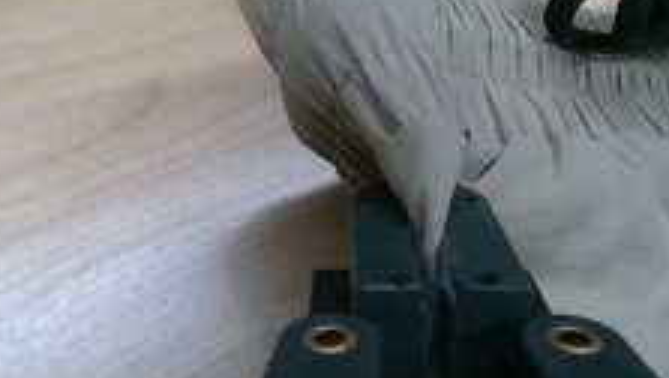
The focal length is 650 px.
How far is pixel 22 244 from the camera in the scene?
146 mm

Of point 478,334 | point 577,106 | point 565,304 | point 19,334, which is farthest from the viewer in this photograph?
point 577,106

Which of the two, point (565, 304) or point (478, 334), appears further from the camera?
point (565, 304)

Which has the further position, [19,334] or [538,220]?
[538,220]

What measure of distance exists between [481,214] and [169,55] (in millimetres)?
113

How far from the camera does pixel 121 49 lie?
0.177 m

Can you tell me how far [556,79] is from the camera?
19.2cm

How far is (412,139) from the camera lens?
10.0 centimetres

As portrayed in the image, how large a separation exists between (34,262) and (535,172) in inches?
5.02

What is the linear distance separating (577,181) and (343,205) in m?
0.066

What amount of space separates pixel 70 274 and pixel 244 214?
42 millimetres

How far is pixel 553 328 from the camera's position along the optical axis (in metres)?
0.073

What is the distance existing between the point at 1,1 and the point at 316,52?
115 mm

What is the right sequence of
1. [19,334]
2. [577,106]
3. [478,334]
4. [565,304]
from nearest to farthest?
[478,334] → [19,334] → [565,304] → [577,106]

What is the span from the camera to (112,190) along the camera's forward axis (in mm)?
157

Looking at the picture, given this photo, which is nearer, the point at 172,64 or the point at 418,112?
the point at 418,112

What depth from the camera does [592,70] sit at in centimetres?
19.6

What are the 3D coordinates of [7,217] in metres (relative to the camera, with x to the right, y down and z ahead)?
(-0.075, 0.007, 0.149)

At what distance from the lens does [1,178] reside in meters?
0.153

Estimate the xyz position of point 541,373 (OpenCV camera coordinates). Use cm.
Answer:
(2.1, 1.9, 6.6)

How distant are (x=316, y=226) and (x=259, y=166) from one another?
0.022m

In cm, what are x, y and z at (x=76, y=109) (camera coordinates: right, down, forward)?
(-6.5, -2.0, 16.6)

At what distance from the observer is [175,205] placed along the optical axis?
0.519 ft
